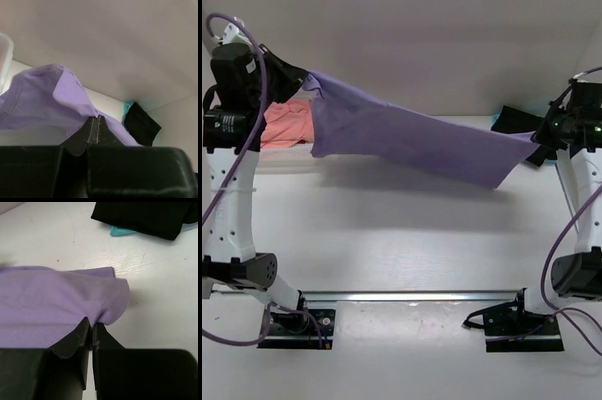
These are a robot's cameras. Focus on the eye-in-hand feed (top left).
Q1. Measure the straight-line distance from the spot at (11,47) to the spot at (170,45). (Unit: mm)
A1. 555

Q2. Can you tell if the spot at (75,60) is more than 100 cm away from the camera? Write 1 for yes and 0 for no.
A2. 0

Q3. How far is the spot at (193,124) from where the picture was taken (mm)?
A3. 849

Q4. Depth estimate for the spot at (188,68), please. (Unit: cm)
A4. 68.3

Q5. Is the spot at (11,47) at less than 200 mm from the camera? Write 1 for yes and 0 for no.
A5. 0

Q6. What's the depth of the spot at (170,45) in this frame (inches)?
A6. 22.6

